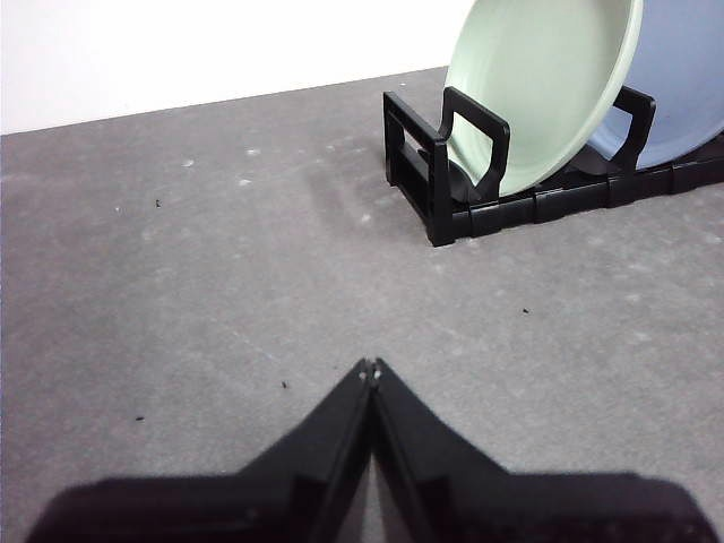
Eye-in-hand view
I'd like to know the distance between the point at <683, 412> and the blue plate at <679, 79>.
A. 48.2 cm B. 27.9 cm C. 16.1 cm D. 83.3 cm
B
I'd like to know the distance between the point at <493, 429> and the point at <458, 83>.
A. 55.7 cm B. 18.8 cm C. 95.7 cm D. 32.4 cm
D
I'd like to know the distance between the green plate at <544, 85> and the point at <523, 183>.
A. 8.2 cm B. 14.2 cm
A
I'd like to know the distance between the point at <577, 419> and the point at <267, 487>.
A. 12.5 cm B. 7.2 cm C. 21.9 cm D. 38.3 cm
C
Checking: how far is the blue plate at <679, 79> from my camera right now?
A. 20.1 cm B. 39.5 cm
B
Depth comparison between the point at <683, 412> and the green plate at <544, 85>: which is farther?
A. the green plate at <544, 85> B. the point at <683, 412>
A
